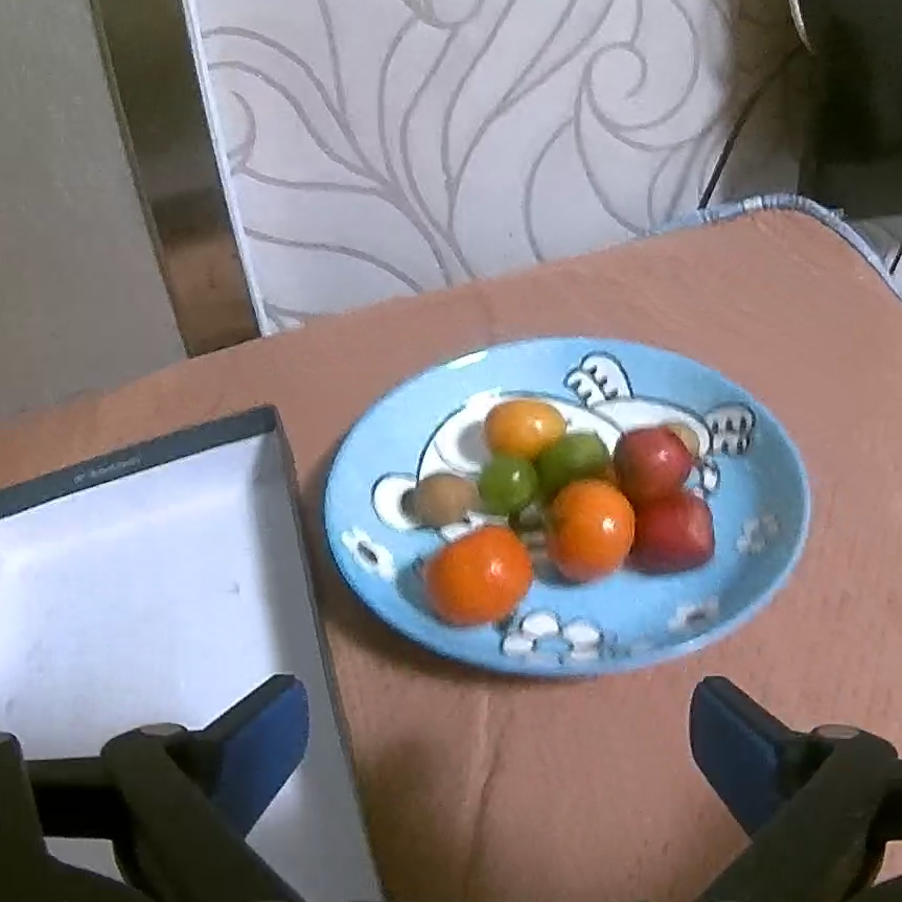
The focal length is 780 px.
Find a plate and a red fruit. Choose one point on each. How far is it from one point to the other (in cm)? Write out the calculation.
Plate: at (633, 619), depth: about 30.4 cm
Red fruit: at (673, 529), depth: about 30.2 cm
Difference in the image plane: about 3.9 cm
Depth difference = 30.4 - 30.2 = 0.2 cm
Distance = sqrt(difference in the image plane^2 + depth difference^2) = sqrt(3.9^2 + 0.2^2) = 3.9 cm
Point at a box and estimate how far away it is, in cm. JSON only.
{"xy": [139, 585], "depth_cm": 33.6}
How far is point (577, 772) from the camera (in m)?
0.263
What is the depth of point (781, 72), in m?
0.593
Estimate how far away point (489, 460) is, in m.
0.348
